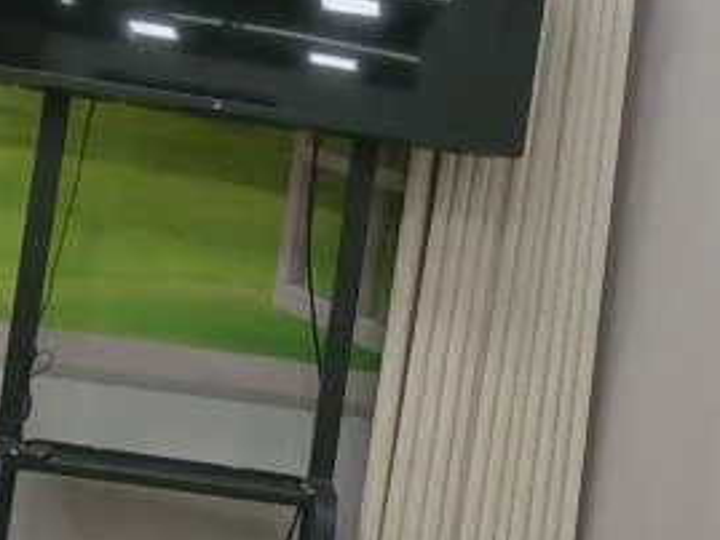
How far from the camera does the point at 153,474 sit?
153.9cm

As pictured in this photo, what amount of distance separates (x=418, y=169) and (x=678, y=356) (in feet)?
1.703

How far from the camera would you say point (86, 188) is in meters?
1.808

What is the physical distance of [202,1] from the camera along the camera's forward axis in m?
1.613

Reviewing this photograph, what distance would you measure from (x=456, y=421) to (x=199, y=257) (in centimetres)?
52.7

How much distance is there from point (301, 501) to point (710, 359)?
2.054ft

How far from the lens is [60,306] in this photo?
1791 millimetres

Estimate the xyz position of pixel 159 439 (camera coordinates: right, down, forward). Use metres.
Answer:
(-0.354, 0.300, 1.813)

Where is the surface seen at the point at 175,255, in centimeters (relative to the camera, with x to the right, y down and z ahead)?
(-32.6, -2.5, 183.3)

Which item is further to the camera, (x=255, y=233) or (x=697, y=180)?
(x=255, y=233)

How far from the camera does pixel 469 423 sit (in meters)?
1.770

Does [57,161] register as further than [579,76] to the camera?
No

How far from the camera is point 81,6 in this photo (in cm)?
158.3

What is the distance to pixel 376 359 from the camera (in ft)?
6.178

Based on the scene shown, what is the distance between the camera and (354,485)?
185.3cm

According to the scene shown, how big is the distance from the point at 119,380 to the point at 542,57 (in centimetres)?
91.1

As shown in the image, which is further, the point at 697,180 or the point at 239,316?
the point at 239,316

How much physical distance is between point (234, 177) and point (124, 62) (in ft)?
1.105

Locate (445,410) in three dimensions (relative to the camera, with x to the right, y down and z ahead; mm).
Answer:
(140, 236, 1763)

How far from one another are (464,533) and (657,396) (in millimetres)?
386

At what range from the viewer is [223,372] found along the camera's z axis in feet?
6.033
